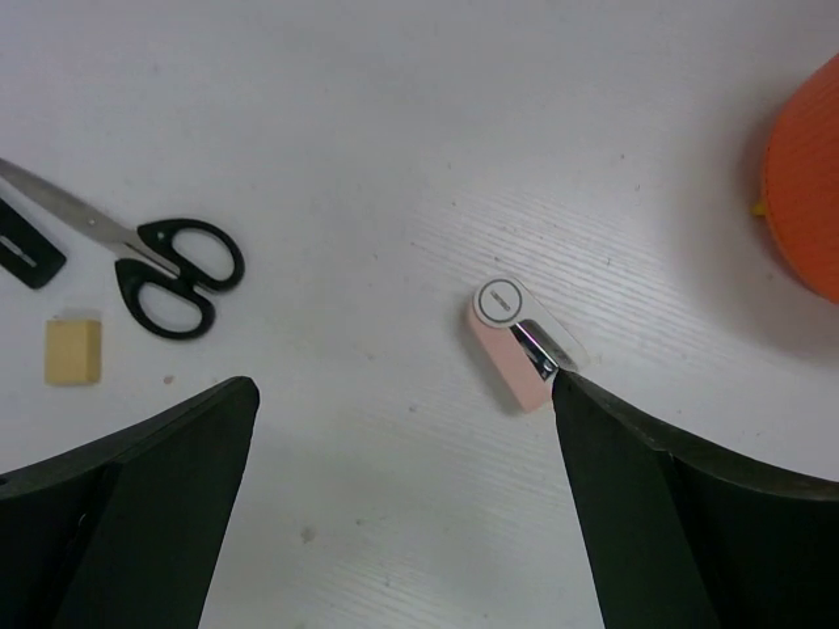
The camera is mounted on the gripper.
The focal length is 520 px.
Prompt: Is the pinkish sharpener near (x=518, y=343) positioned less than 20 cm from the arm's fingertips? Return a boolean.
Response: True

